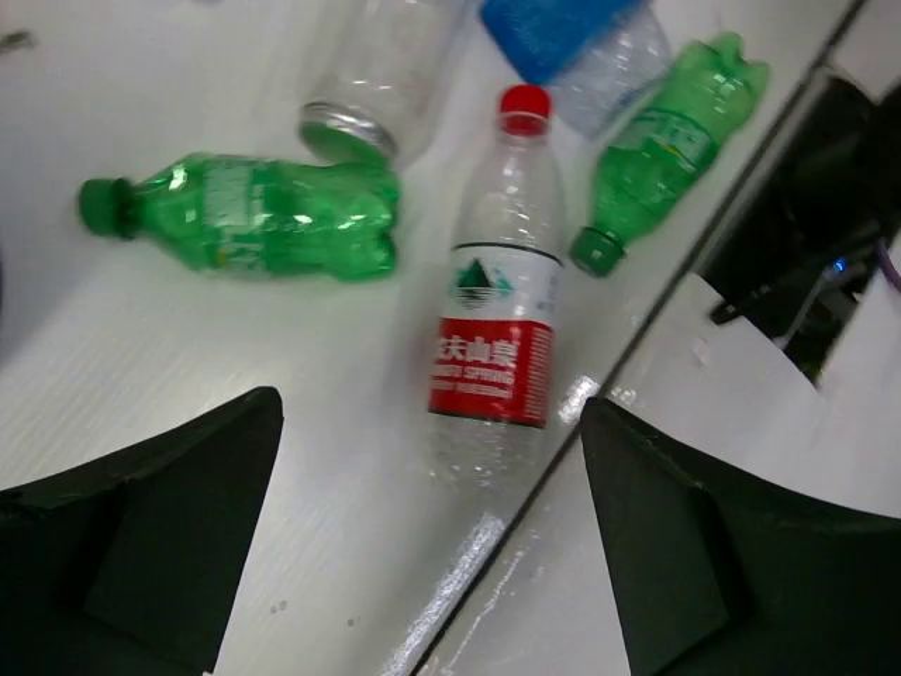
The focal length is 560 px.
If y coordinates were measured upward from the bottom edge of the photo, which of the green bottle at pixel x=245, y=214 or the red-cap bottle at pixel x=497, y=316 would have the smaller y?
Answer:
the red-cap bottle
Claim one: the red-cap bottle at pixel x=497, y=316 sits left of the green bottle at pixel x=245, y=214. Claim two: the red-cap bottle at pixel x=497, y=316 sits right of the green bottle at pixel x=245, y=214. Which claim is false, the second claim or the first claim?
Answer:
the first claim
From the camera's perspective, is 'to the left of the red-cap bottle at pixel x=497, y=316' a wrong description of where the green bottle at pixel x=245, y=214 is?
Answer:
no
